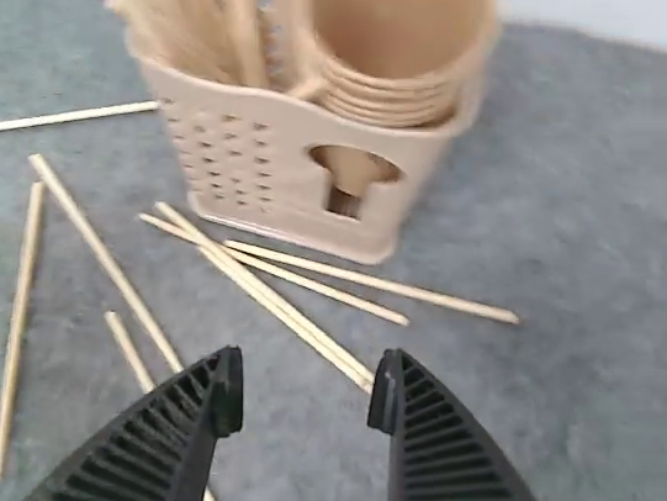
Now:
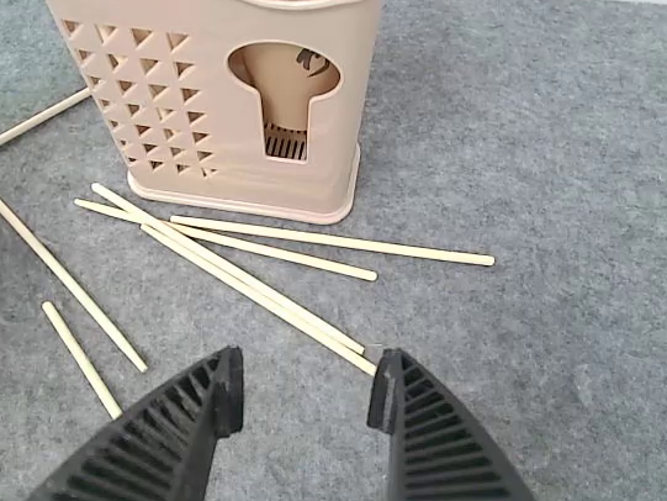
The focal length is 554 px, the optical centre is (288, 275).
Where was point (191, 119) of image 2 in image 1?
[259, 176]
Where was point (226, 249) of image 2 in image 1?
[273, 278]
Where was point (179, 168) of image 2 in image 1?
[240, 203]
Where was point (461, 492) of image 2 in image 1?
on the gripper
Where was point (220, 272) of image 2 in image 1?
[264, 299]
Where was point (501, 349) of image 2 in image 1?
[508, 401]
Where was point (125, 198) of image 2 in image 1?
[186, 217]
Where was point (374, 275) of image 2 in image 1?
[404, 319]
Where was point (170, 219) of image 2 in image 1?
[225, 242]
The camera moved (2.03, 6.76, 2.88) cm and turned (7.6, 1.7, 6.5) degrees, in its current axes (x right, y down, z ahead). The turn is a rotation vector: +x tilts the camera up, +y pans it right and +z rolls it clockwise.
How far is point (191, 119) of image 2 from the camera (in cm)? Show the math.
Match in image 1: (259, 176)
Lens distortion: small
Corrected for the turn = (259, 176) rotated by (-7.6, -1.7, -6.5) degrees = (236, 255)
Shift in y = 255 - 119 = 136 px
Pixels from centre = 255 - 275 = -20 px
Depth = (focal length * move down - pixels from centre * move ahead) / shift = (554 * 6.76 - (-20) * 2.88) / 136 = (3745.04 - (-57.6)) / 136 = 3802.64 / 136 = 28.0 cm
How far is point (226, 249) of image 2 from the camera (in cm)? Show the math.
Match in image 1: (273, 278)
Lens distortion: small
Corrected for the turn = (273, 278) rotated by (-7.6, -1.7, -6.5) degrees = (261, 355)
Shift in y = 355 - 249 = 106 px
Pixels from centre = 355 - 275 = 80 px
Depth = (focal length * move down - pixels from centre * move ahead) / shift = (554 * 6.76 - 80 * 2.88) / 106 = (3745.04 - 230.4) / 106 = 3514.64 / 106 = 33.2 cm
